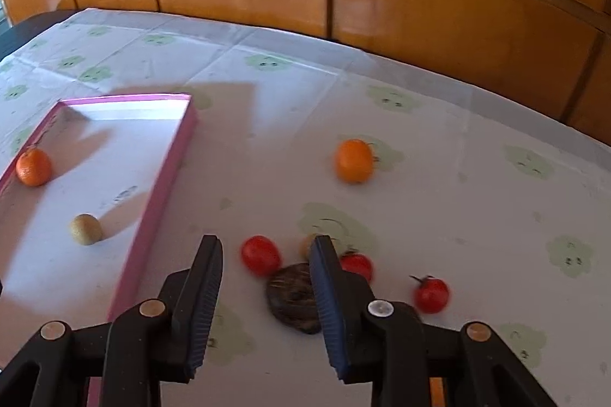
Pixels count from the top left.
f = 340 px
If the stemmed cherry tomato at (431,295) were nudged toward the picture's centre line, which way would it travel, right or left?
left
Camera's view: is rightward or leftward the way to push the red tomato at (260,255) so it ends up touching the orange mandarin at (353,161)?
rightward
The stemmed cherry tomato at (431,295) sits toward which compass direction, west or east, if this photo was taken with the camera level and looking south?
west
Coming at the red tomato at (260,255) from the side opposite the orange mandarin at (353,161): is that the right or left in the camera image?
left
